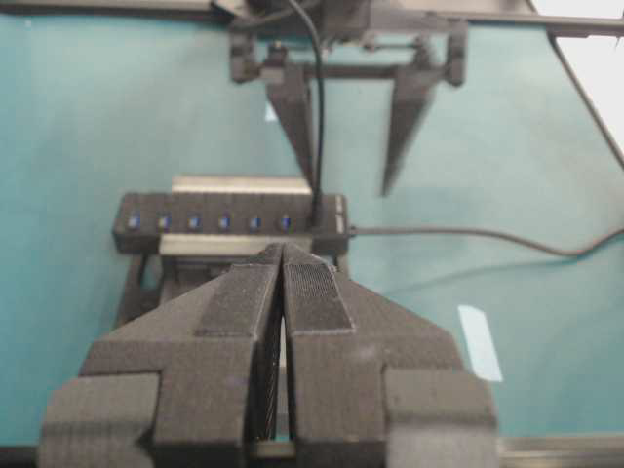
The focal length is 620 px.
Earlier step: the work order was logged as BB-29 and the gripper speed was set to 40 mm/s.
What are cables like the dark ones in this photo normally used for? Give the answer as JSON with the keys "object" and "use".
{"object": "cable", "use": "carrying power or data between devices"}
How far do you reckon the surface at x=505, y=435 is from the fixed hub at pixel x=229, y=222?
Around 227 millimetres, point to point.
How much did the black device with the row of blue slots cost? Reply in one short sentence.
I can't tell its price from the photo.
I need to know: is the surface at x=21, y=410 nearer the camera than the surface at x=461, y=319 is? Answer yes or no.
yes
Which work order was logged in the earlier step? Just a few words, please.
Work order BB-29
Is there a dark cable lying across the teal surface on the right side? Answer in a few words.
Yes, there is.
Along the viewing direction, how far away is the fixed hub at pixel x=229, y=222?
Approximately 434 millimetres.
